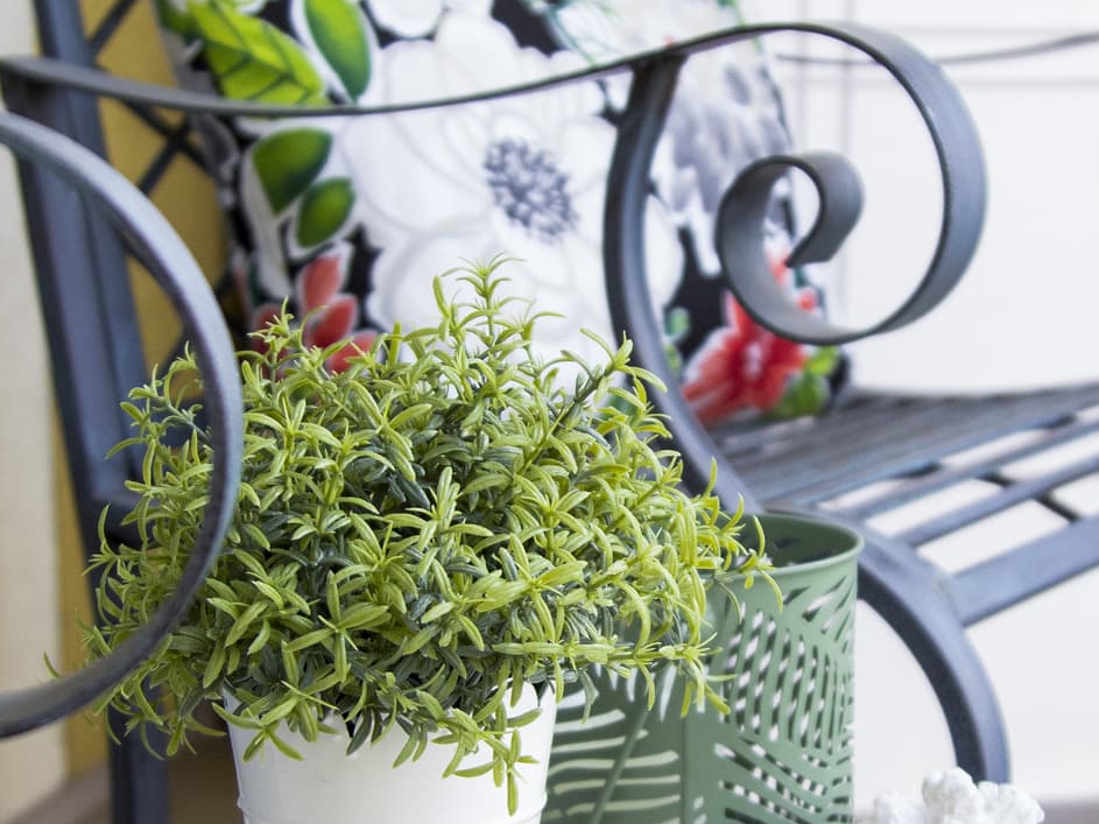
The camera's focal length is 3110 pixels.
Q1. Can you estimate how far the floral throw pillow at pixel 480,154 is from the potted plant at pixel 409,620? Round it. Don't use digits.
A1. eighty-three centimetres

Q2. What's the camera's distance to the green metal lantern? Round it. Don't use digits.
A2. one hundred thirty-two centimetres

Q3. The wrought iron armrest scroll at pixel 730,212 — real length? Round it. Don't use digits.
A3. fifty centimetres

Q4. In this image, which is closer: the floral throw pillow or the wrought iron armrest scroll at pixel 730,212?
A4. the wrought iron armrest scroll

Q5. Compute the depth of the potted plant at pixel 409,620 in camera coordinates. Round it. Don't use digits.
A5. one hundred thirteen centimetres

